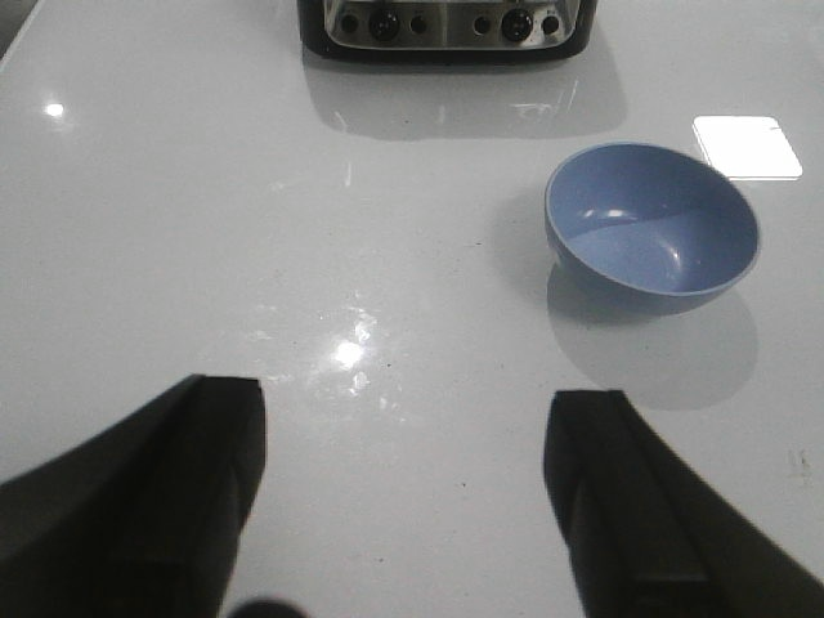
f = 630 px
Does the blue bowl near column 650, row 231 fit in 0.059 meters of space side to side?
Nope.
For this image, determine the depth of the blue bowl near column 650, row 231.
46.3 centimeters.
